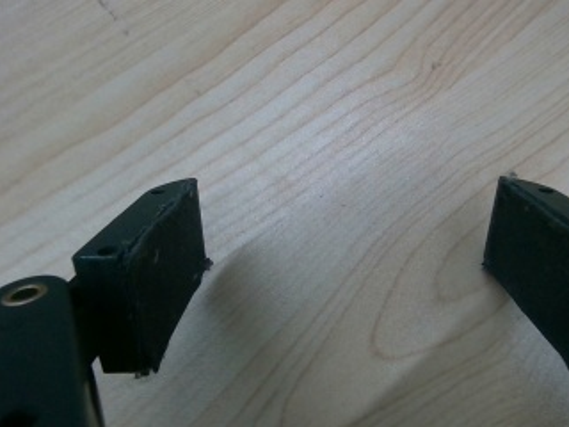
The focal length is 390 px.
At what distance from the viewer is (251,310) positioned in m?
0.108

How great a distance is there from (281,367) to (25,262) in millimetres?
87

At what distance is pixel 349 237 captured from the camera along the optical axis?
11.1cm

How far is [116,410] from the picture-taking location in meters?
0.105

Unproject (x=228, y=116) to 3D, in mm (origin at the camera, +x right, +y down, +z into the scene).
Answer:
(-19, -33, 135)

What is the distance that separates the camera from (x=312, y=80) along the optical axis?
134mm

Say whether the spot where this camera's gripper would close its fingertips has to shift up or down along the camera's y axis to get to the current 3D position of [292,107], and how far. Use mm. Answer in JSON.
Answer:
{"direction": "up", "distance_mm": 31}

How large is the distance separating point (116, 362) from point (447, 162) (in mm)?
99

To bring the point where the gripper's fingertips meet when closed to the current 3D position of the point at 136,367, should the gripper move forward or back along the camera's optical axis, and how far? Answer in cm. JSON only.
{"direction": "back", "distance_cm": 3.3}

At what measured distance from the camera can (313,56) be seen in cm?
13.8

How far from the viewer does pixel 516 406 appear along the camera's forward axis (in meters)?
0.087

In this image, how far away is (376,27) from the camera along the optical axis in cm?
13.9

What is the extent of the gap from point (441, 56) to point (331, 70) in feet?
0.126

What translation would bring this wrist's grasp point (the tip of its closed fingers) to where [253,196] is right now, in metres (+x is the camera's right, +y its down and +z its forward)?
(-0.024, -0.001, 0.014)

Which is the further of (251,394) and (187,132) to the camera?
(187,132)

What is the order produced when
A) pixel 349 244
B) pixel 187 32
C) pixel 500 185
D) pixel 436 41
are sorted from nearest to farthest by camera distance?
pixel 500 185 → pixel 349 244 → pixel 436 41 → pixel 187 32

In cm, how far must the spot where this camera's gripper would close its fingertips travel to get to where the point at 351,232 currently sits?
1.2

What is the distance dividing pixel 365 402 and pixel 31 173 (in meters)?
0.132

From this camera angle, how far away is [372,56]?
0.133m

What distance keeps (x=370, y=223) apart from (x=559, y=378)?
0.199 ft

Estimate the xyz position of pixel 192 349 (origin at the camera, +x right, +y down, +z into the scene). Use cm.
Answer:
(-2.5, 3.7, 10.7)

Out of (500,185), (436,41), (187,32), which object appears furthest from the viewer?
(187,32)

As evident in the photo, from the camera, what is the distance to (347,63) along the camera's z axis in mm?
134

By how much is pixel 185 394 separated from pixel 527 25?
0.160 m

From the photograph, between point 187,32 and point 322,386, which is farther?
point 187,32

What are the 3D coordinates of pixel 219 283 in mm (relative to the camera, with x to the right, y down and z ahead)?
(-18, 20, 113)
